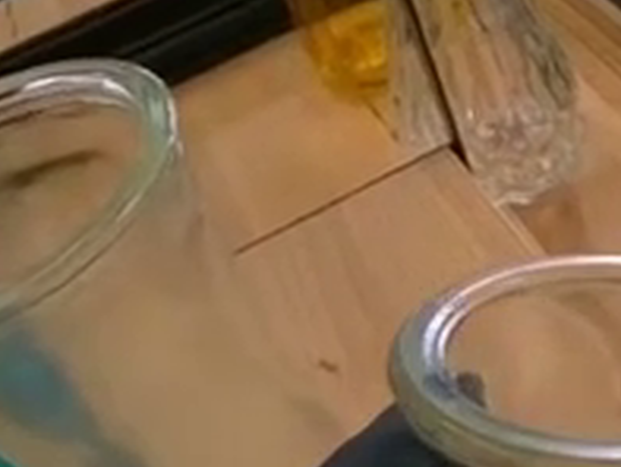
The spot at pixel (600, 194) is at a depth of 35.3 cm.
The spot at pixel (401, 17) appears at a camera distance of 31.1 cm.
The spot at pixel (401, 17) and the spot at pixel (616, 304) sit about 22.3 cm from each other.
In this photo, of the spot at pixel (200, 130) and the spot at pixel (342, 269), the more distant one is the spot at pixel (200, 130).
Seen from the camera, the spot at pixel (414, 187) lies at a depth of 32.3 cm.
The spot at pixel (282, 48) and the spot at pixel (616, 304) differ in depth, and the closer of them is the spot at pixel (616, 304).
